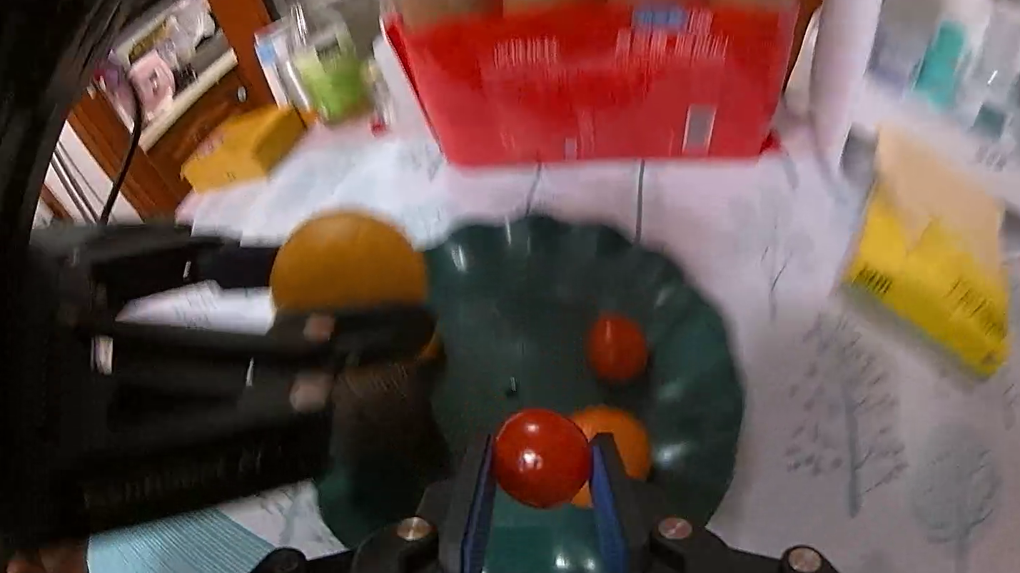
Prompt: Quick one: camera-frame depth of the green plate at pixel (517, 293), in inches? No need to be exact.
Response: about 11 in

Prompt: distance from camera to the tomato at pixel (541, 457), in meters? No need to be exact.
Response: about 0.10 m

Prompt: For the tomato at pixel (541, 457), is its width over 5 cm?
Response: no

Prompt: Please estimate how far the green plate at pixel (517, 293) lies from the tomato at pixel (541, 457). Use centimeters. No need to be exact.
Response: about 18 cm

